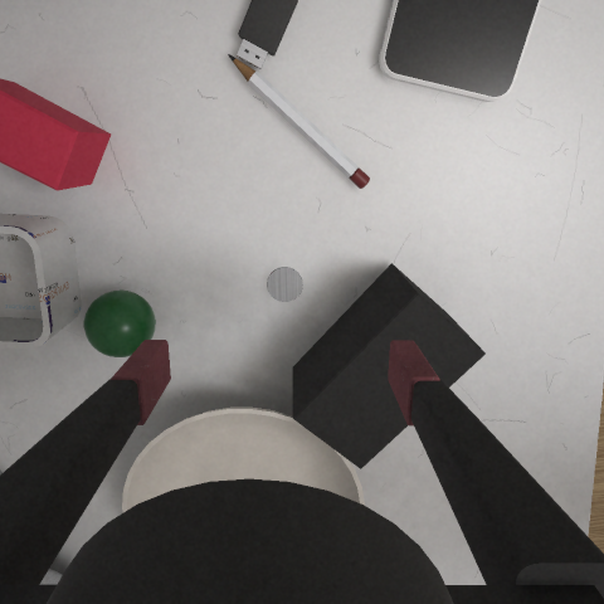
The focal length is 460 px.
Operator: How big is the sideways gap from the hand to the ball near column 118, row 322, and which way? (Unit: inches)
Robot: left 3.6 inches
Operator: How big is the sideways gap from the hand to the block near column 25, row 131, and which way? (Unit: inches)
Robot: left 4.7 inches
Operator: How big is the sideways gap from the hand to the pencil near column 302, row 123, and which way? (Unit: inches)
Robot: right 0.4 inches
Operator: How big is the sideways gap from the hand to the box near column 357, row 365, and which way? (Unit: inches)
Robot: right 1.5 inches
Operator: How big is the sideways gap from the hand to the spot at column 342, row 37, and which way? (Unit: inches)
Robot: right 1.2 inches
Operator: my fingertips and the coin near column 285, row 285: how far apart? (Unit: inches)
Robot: 4.5 inches
